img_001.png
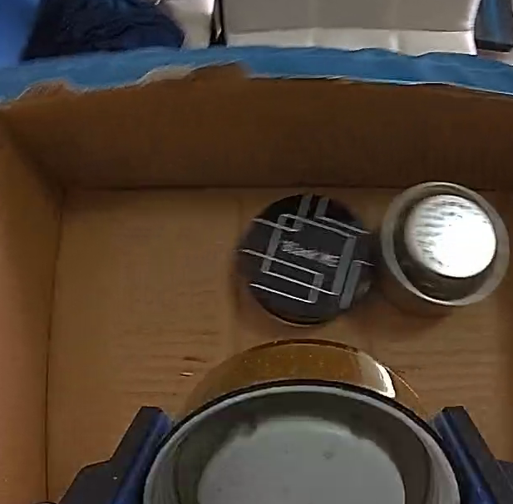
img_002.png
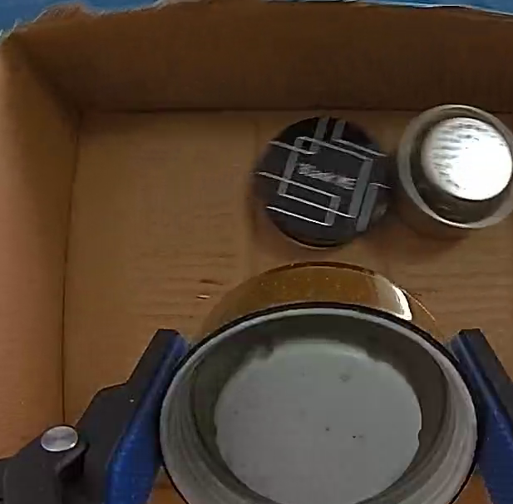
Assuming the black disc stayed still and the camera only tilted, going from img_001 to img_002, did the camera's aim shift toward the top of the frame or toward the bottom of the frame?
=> toward the bottom of the frame
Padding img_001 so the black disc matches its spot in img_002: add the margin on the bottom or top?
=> bottom
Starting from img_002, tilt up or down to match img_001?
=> up
